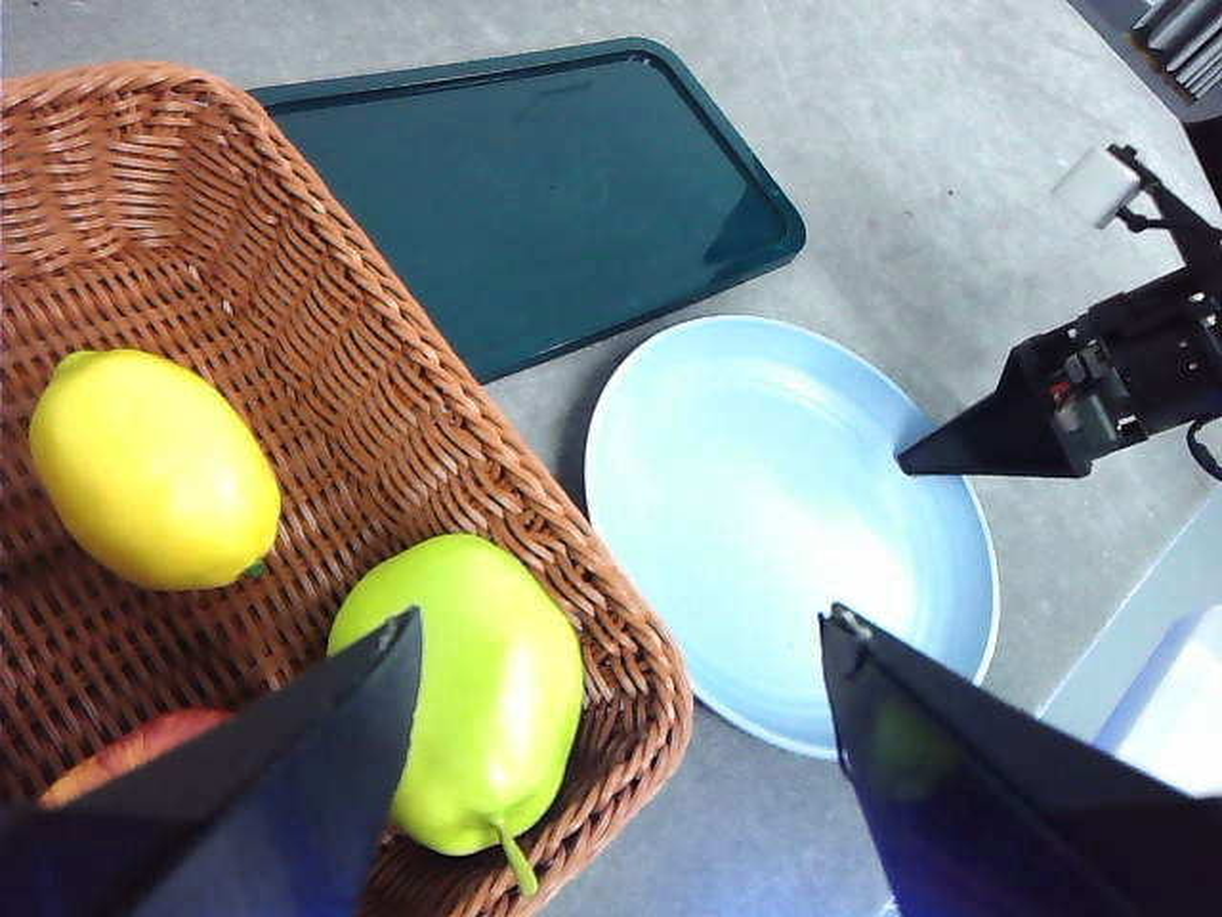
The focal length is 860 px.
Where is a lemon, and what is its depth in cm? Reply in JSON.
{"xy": [155, 469], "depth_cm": 23.4}
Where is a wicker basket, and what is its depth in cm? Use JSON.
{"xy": [365, 365], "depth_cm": 29.8}
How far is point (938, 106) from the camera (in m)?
0.630
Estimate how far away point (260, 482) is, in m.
0.254
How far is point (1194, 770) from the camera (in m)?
0.420
